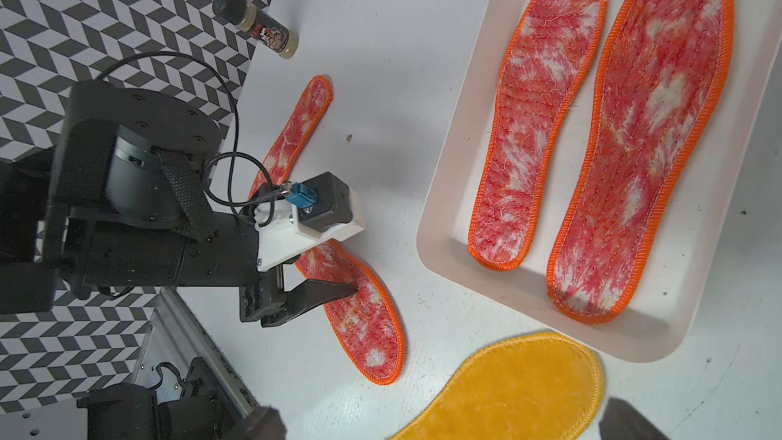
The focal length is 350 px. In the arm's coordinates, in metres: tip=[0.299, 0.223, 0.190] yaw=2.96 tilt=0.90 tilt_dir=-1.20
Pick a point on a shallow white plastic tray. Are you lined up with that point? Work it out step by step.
Shallow white plastic tray: pixel (430, 226)
Going straight down, the gripper lands at: (560, 359)
Error right in the picture ≈ -0.091 m
Error up in the picture ≈ 0.094 m
Picture right, in the arm's axes = (cos(yaw), sin(yaw)) = (cos(2.96), sin(2.96)) = (-0.984, 0.181)
Picture up, in the arm's axes = (-sin(yaw), cos(yaw)) = (-0.181, -0.984)
Move = error right · picture right + error up · picture up = -0.091 · (-0.984, 0.181) + 0.094 · (-0.181, -0.984) = (0.073, -0.109) m
New position = tip + move = (0.299, 0.223) + (0.073, -0.109) = (0.372, 0.114) m
Length of the move = √(0.073² + (-0.109)²) = 0.131 m
Lined up (within 0.02 m)? 0.131 ≥ 0.02, so no
